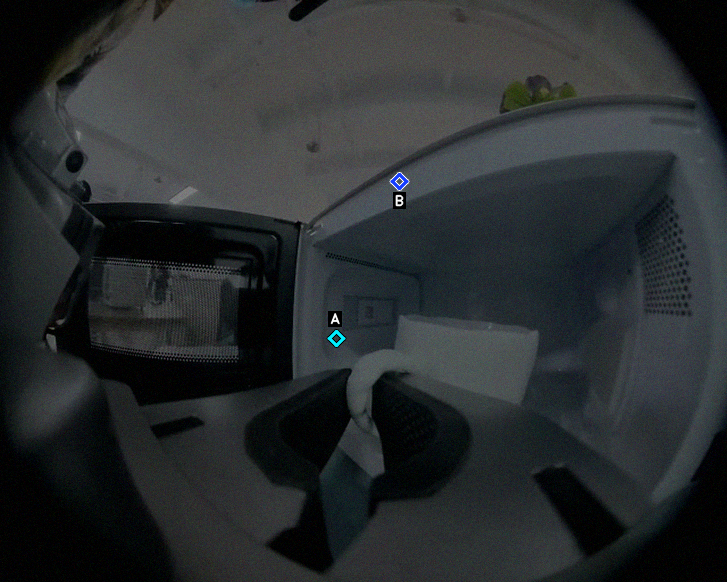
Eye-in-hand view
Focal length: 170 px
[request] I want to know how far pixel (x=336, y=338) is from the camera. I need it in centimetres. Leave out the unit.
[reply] 22.5
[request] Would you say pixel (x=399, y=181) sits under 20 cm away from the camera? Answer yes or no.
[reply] Yes
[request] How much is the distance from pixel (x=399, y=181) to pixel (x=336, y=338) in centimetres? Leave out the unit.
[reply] 19.6
